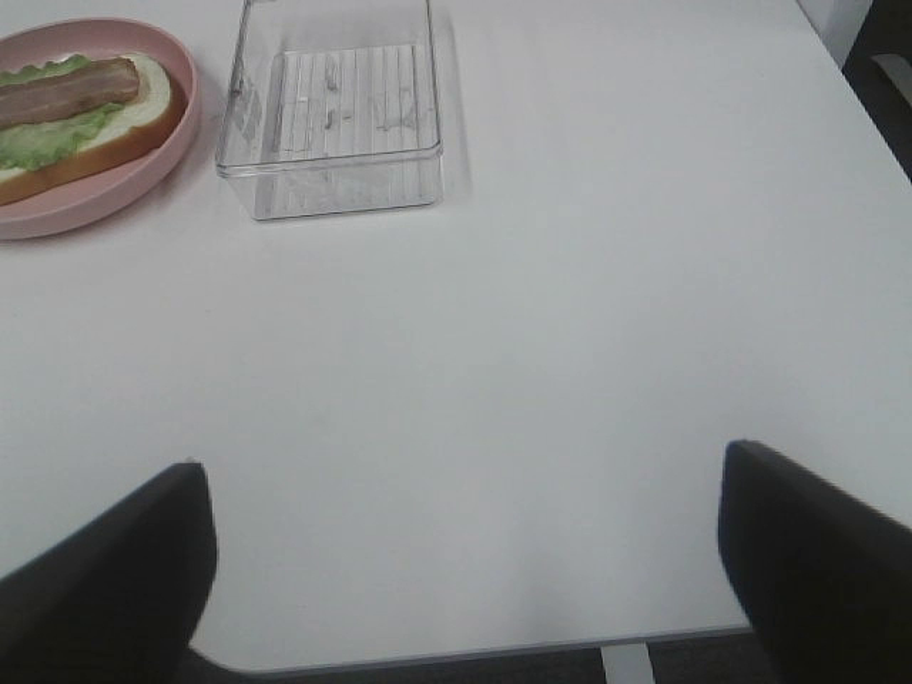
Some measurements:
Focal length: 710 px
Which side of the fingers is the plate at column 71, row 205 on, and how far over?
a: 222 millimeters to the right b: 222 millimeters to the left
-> b: 222 millimeters to the left
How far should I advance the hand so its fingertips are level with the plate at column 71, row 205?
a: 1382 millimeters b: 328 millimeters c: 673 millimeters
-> b: 328 millimeters
